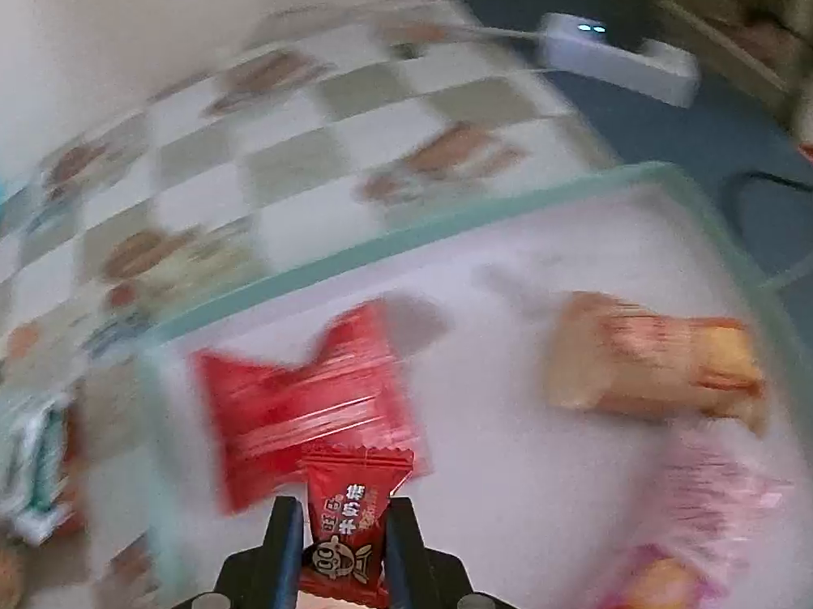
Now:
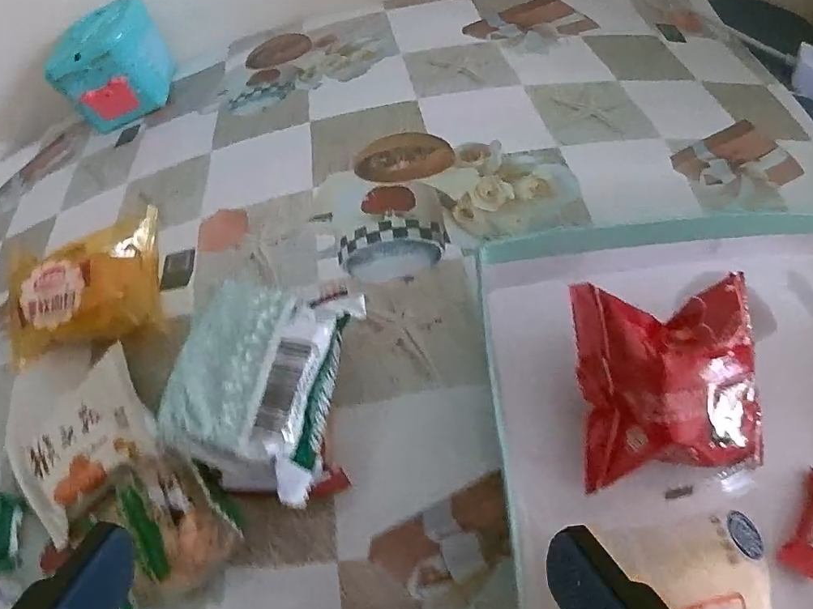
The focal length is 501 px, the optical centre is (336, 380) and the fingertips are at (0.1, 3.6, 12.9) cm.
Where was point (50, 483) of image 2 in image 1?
out of view
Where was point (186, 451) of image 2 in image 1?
out of view
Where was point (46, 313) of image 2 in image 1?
out of view
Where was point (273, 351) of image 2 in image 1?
[7, 441]
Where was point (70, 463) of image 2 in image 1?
out of view
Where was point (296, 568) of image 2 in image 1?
[68, 587]
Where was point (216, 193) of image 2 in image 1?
[19, 310]
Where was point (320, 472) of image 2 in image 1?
[59, 518]
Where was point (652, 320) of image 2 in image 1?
[274, 364]
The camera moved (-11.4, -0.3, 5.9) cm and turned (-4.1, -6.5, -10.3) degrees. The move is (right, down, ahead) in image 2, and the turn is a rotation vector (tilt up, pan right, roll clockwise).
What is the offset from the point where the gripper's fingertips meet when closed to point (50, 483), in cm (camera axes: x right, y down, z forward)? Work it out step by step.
In image 1: out of view, so can't triangulate
Depth by eye: about 20.5 cm
Right of the camera: about -13.5 cm
Down from the camera: about 4.9 cm
Offset = (right, down, depth) - fingertips = (-13.5, 4.9, 20.5) - (0.1, 3.6, 12.9) = (-13.6, 1.3, 7.6) cm
Between the fingers? no
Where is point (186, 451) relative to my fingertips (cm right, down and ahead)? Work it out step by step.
In image 1: out of view, so can't triangulate
Depth by eye: about 16.8 cm
Right of the camera: about -5.2 cm
Down from the camera: about 2.5 cm
Offset = (right, down, depth) - fingertips = (-5.2, 2.5, 16.8) - (0.1, 3.6, 12.9) = (-5.3, -1.1, 3.9) cm
Between the fingers? no
